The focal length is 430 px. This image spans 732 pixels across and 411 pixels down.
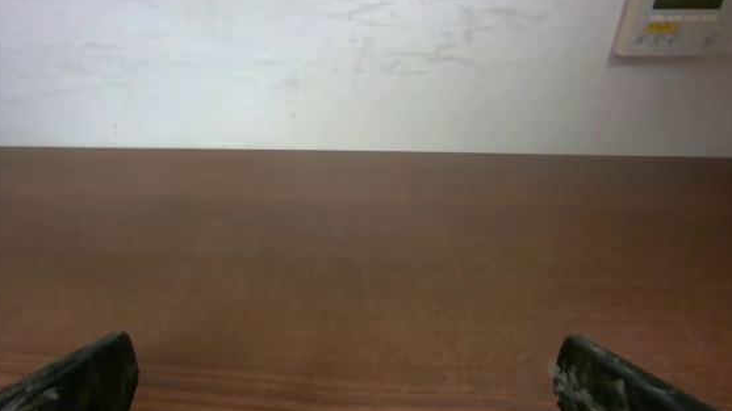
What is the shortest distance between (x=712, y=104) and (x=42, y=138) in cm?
96.7

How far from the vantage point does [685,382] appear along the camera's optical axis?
30.1 cm

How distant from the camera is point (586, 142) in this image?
63.6cm

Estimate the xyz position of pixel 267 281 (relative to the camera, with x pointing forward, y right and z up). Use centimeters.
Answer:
(37.6, -8.8, -6.8)

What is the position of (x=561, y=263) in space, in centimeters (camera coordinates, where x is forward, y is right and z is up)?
(41.5, 18.6, -5.5)

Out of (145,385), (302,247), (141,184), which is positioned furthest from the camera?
(141,184)

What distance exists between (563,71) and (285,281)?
46.8 cm

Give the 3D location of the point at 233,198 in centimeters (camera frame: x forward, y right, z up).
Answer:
(50.5, -16.0, 0.8)

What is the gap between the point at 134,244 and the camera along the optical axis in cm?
41.7

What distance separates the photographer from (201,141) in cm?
62.1

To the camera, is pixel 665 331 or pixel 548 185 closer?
pixel 665 331

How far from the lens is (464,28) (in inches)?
21.93

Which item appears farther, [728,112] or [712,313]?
[728,112]

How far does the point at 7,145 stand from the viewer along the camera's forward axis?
0.615 m

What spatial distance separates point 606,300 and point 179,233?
410mm

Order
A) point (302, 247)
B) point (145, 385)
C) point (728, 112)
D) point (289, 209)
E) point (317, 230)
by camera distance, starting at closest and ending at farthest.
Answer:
point (145, 385) < point (302, 247) < point (317, 230) < point (289, 209) < point (728, 112)

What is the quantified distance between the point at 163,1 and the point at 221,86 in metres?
0.122

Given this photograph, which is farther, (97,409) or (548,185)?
(548,185)

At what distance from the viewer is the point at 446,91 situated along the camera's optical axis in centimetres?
59.6

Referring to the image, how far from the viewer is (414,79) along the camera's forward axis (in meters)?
0.587

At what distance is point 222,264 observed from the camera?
39.4 centimetres

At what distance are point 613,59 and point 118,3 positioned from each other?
2.131 feet

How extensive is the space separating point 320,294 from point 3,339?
0.799 ft
